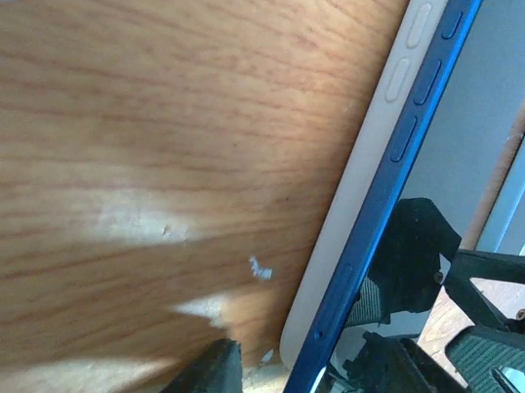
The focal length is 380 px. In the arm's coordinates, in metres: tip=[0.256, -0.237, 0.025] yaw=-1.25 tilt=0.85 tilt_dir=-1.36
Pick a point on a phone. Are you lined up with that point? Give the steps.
Phone: at (441, 157)
Spot straight below the gripper: (309, 358)
Gap right in the picture ≈ 0.052 m
Gap up in the picture ≈ 0.040 m
Picture right, in the arm's axes = (cos(yaw), sin(yaw)) = (cos(-1.25), sin(-1.25)) = (0.315, -0.949)
Picture up, in the arm's axes = (-sin(yaw), cos(yaw)) = (0.949, 0.315)
Move = gap right * picture right + gap up * picture up = 0.052 * (0.315, -0.949) + 0.040 * (0.949, 0.315) = (0.054, -0.037) m
New position = tip + move = (0.256, -0.237) + (0.054, -0.037) = (0.310, -0.274) m
Distance to move = sqrt(0.054^2 + (-0.037)^2) = 0.065 m
Lined up (within 0.02 m)? 0.065 >= 0.02, so no
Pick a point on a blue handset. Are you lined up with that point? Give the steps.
Blue handset: at (464, 1)
Spot straight below the gripper: (309, 358)
Gap right in the picture ≈ 0.053 m
Gap up in the picture ≈ 0.078 m
Picture right, in the arm's axes = (cos(yaw), sin(yaw)) = (cos(-1.25), sin(-1.25)) = (0.315, -0.949)
Picture up, in the arm's axes = (-sin(yaw), cos(yaw)) = (0.949, 0.315)
Move = gap right * picture right + gap up * picture up = 0.053 * (0.315, -0.949) + 0.078 * (0.949, 0.315) = (0.091, -0.026) m
New position = tip + move = (0.256, -0.237) + (0.091, -0.026) = (0.347, -0.263) m
Distance to move = sqrt(0.091^2 + (-0.026)^2) = 0.095 m
Lined up (within 0.02 m)? 0.095 >= 0.02, so no
